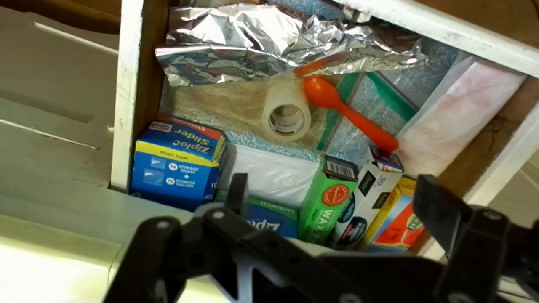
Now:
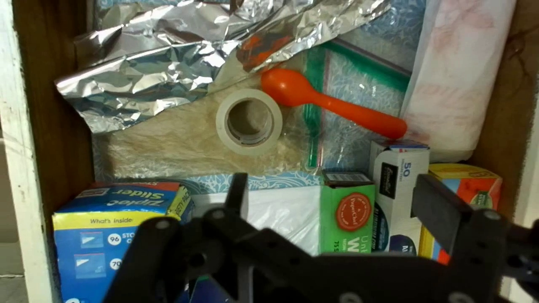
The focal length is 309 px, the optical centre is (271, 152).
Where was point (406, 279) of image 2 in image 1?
on the gripper
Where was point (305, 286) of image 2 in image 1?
on the gripper
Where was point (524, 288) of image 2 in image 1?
on the gripper
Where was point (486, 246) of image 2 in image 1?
on the gripper
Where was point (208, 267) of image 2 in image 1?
on the gripper
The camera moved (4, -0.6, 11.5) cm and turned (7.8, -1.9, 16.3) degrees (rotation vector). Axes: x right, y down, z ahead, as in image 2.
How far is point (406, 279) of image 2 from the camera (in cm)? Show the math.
Same point in image 1: it moves with the camera, so can't triangulate
Estimated depth: about 8.6 cm
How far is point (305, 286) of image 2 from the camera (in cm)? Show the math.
Same point in image 1: it moves with the camera, so can't triangulate
Estimated depth: about 7.3 cm
